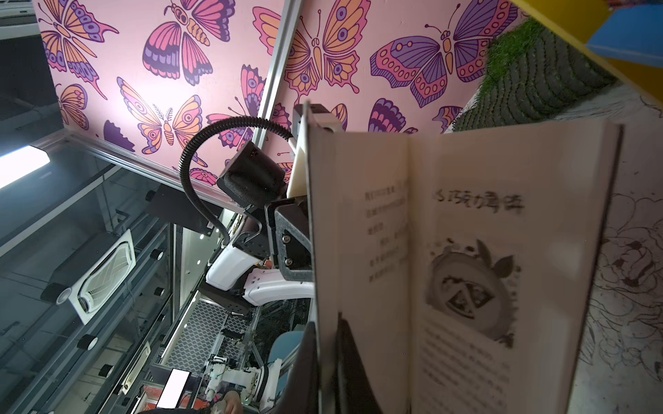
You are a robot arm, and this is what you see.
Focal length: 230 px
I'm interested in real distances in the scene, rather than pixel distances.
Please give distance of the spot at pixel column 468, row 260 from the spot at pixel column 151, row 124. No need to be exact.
82 centimetres
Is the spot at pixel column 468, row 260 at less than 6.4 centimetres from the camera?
No
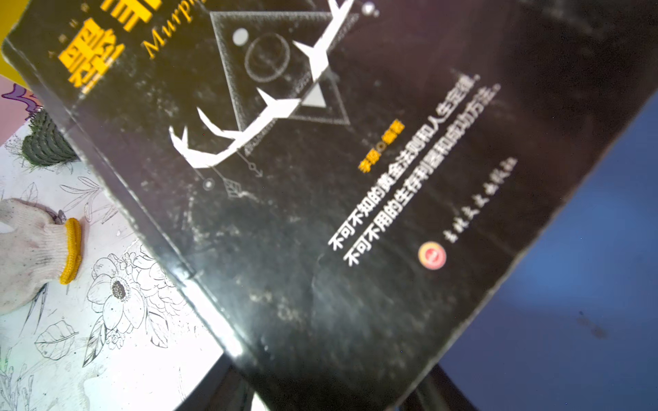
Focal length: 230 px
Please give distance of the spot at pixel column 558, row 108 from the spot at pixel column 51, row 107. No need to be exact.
18 centimetres
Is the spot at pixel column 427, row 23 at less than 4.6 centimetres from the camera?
No
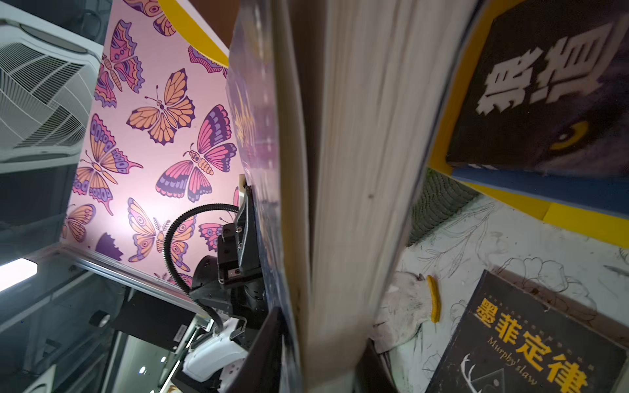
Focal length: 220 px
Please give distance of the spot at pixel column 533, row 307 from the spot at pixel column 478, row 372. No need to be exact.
10 centimetres
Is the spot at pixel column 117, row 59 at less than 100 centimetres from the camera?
Yes
